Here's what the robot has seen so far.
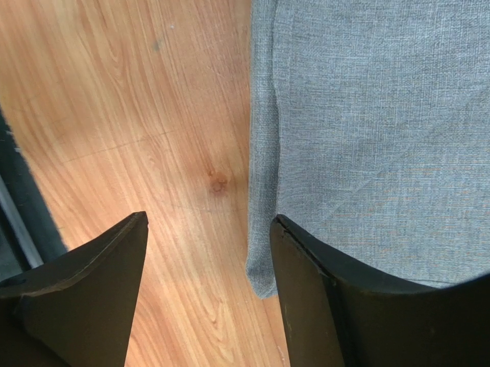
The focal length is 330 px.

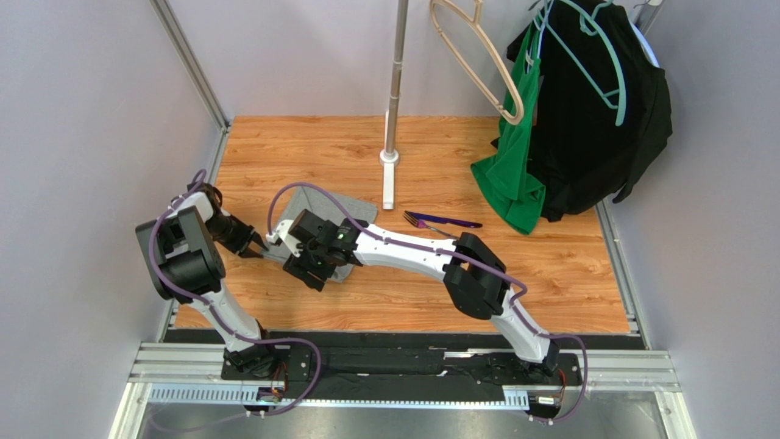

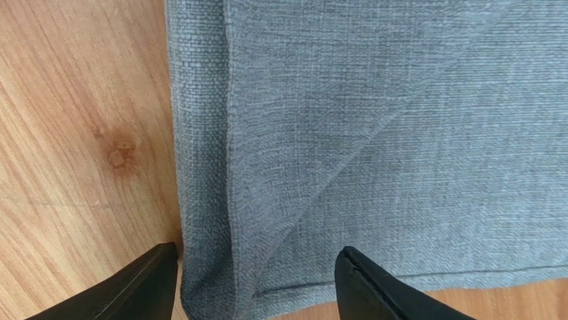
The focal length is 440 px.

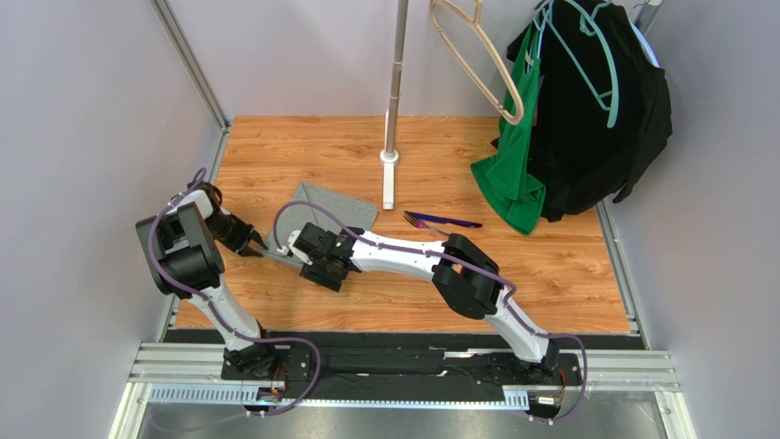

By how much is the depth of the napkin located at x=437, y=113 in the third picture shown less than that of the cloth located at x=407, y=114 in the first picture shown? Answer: 0.035 meters
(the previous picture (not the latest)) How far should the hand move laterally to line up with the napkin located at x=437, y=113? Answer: 0.063 meters to the right
